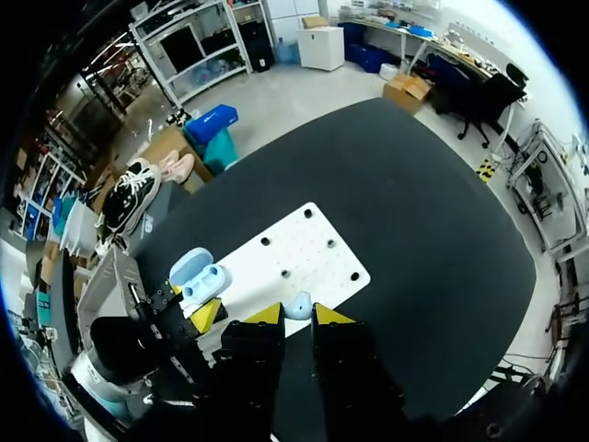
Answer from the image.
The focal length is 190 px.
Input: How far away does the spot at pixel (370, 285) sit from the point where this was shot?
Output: 27 cm.
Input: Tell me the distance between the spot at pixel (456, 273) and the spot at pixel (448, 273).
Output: 2 cm.
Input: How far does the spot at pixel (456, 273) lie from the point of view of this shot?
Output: 25 cm.
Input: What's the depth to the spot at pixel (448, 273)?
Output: 25 cm.
